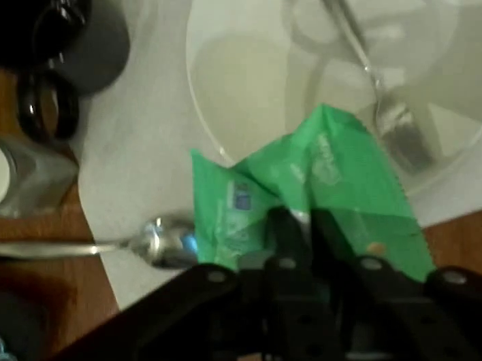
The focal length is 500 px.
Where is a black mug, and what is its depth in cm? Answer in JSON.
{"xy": [43, 24], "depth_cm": 37.9}
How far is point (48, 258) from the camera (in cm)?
38.9
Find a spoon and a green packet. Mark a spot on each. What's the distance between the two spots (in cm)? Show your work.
Spoon: at (162, 244), depth ≈ 36.6 cm
Green packet: at (322, 169), depth ≈ 16.5 cm
Difference in the image plane ≈ 8.4 cm
Depth difference = 36.6 - 16.5 = 20.1 cm
Straight-line distance = √(difference in the image plane² + depth difference²) = √(8.4² + 20.1²) = 21.8 cm
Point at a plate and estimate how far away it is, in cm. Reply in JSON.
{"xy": [274, 65], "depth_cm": 37.2}
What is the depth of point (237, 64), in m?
0.370
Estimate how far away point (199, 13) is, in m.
0.359
